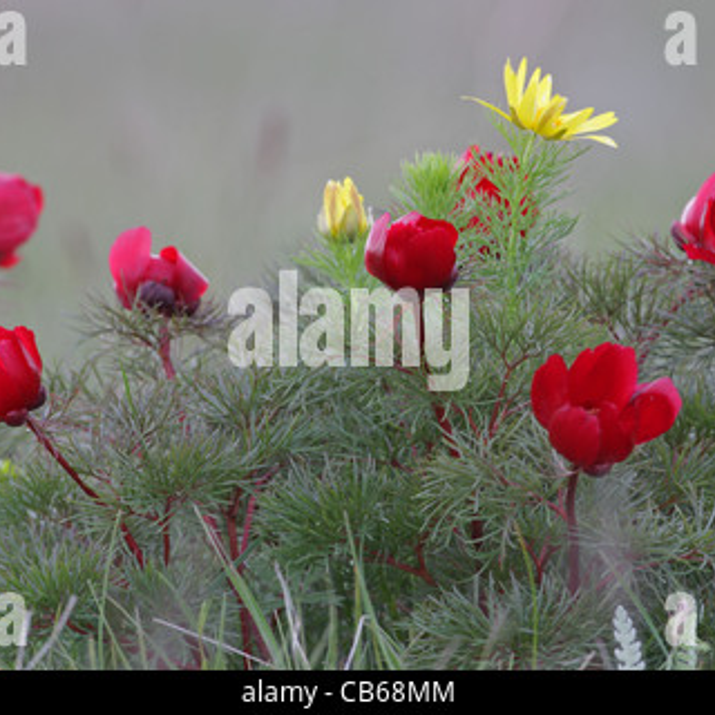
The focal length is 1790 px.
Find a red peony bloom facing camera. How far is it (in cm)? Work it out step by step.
Position in the image: (602, 407)
Endpoints: (530, 401), (678, 412)
Span in the image = √((678 - 530)² + (412 - 401)²) = 148 px
Actual span ≈ 5.4 cm
Distance from the camera = focal length × actual span / span in the image = 1790 × 5.4 / 148 = 65.3 cm
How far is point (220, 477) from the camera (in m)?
0.733
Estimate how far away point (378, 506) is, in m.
0.734
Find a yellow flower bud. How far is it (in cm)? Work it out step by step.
Position in the image: (342, 211)
Endpoints: (340, 182), (345, 240)
Span in the image = √((345 - 340)² + (240 - 182)²) = 58 px
Actual span ≈ 2.5 cm
Distance from the camera = focal length × actual span / span in the image = 1790 × 2.5 / 58 = 77.2 cm
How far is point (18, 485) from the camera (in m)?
0.813
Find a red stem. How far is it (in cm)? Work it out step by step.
Position in the image: (83, 485)
Endpoints: (27, 418), (144, 564)
Span in the image = √((144 - 27)² + (564 - 418)²) = 187 px
Actual span ≈ 7.5 cm
Distance from the camera = focal length × actual span / span in the image = 1790 × 7.5 / 187 = 71.8 cm
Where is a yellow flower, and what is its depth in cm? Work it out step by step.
Position in the image: (548, 108)
Endpoints: (472, 97), (615, 144)
Span in the image = √((615 - 472)² + (144 - 97)²) = 151 px
Actual span ≈ 6.1 cm
Distance from the camera = focal length × actual span / span in the image = 1790 × 6.1 / 151 = 72.3 cm
